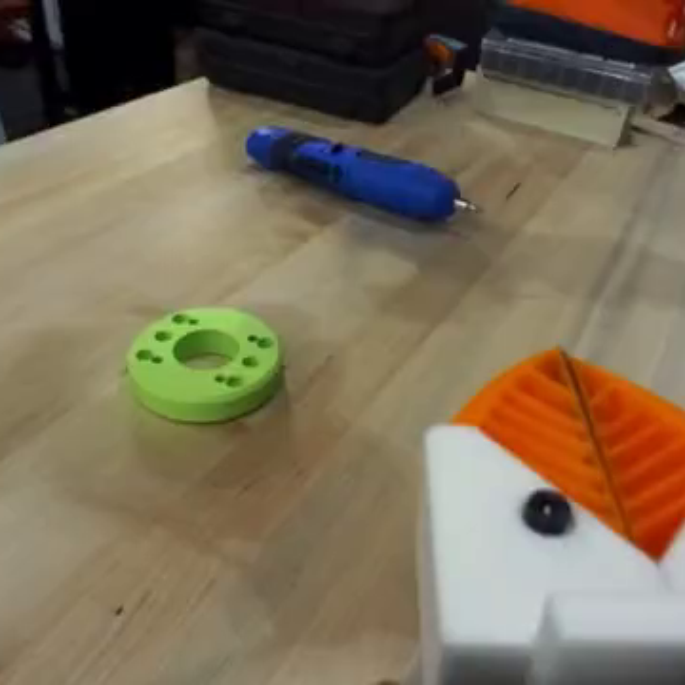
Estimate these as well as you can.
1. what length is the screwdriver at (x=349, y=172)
Around 215 millimeters.
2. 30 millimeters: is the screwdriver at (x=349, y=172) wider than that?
Yes.
